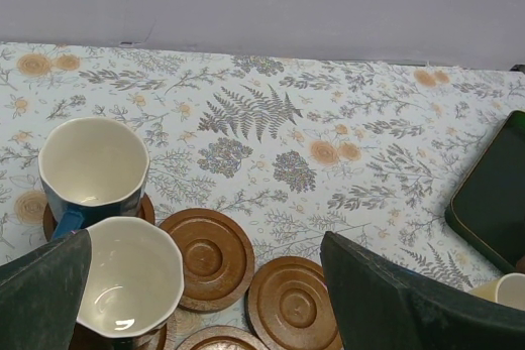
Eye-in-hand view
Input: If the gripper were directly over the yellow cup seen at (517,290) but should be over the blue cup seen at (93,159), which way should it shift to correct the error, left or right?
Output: Left
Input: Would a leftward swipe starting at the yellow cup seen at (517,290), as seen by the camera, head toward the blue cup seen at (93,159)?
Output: Yes
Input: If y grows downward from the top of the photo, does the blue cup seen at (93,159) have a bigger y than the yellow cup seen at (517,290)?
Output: No
